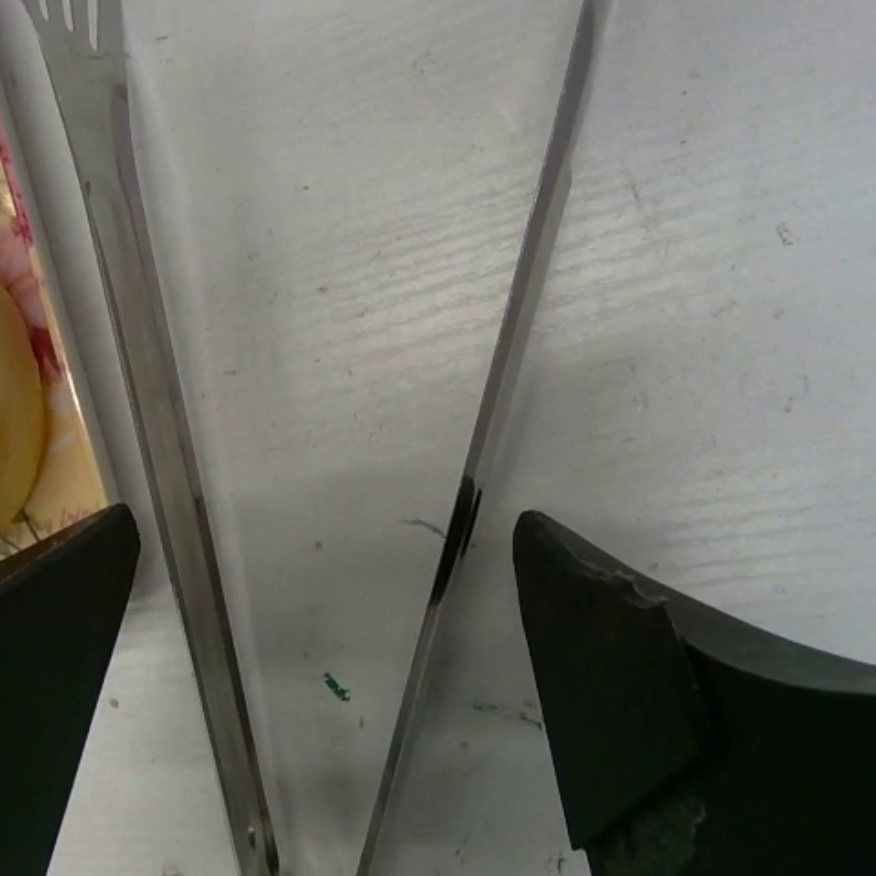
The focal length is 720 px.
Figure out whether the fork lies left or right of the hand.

Left

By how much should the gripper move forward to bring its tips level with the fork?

9.4 centimetres

